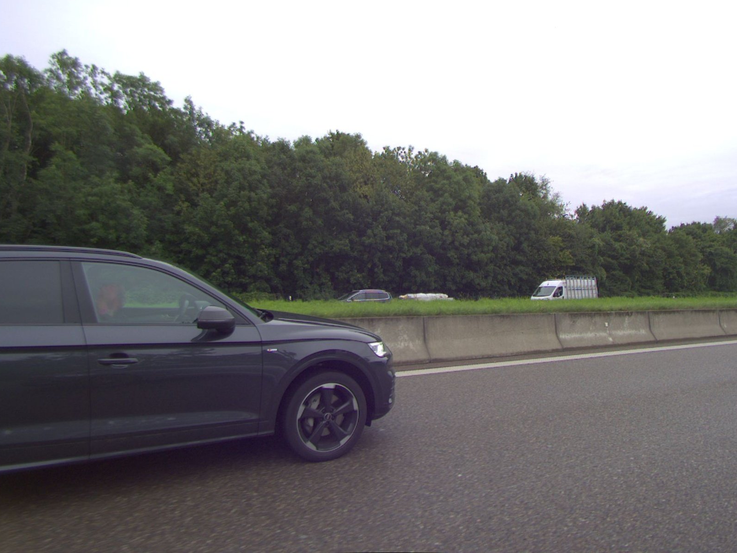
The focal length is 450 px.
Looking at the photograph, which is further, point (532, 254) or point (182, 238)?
point (532, 254)

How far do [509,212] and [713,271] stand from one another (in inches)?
1766

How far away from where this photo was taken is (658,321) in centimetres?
1168

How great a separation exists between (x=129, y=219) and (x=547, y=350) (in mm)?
31123

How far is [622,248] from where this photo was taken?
58053 millimetres

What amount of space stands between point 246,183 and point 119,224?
929cm

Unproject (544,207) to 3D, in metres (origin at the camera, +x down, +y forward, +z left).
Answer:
(-8.91, 59.81, -23.75)

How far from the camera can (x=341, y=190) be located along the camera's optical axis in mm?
39505

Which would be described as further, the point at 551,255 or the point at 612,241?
the point at 612,241

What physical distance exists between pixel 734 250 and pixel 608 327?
82.1 m

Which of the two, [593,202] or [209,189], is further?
[593,202]

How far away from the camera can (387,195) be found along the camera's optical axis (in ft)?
135

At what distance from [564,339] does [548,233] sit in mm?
45766

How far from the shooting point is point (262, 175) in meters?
38.3

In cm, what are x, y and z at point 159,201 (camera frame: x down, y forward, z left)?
(-557, 3590, 1601)

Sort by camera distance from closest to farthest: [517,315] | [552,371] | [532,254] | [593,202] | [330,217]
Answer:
[552,371] < [517,315] < [330,217] < [532,254] < [593,202]

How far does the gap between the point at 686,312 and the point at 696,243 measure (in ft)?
235

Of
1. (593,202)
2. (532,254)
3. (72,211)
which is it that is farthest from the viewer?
(593,202)

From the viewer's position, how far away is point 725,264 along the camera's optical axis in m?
72.3

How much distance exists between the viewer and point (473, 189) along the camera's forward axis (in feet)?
158

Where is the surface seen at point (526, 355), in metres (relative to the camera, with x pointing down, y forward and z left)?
(1.46, 8.55, -3.04)

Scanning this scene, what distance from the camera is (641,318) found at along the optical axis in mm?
11406

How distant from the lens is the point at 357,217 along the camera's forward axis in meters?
40.8
